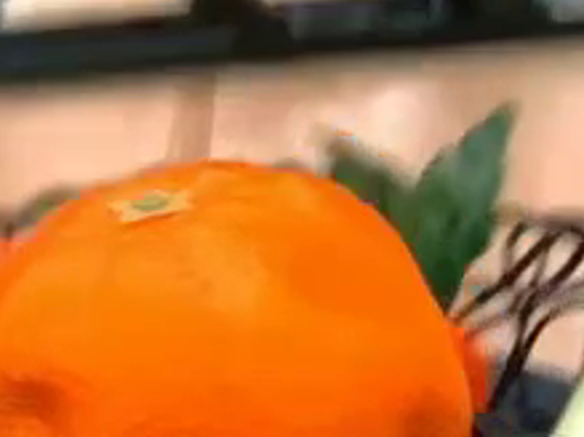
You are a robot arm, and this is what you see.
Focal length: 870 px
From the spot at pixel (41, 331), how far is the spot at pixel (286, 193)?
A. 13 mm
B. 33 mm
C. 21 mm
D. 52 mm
B. 33 mm
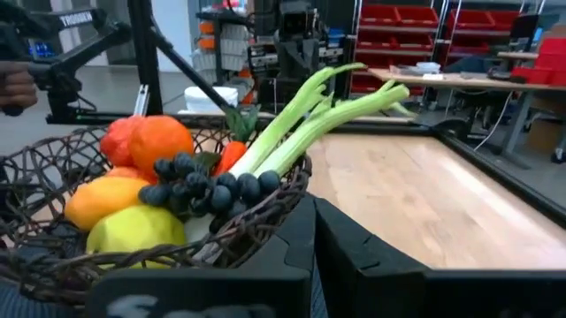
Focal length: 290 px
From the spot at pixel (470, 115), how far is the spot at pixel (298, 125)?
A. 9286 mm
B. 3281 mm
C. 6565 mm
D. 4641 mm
B. 3281 mm
